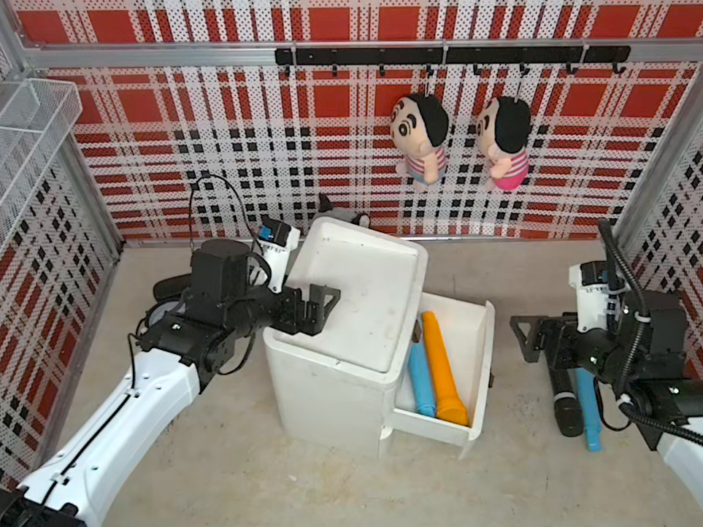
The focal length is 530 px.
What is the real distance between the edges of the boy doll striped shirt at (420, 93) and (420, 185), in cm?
16.4
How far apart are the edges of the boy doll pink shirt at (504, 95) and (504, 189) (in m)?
0.168
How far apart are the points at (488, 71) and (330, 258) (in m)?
0.453
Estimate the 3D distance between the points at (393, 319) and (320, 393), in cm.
16.0
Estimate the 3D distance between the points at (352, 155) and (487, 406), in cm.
58.9
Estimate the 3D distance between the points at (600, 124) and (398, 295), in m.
0.583
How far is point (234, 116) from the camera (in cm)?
103.8
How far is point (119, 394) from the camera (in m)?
0.506
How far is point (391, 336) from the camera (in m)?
0.778
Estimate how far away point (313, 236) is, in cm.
86.5
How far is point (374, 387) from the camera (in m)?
0.731
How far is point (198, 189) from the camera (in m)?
1.182
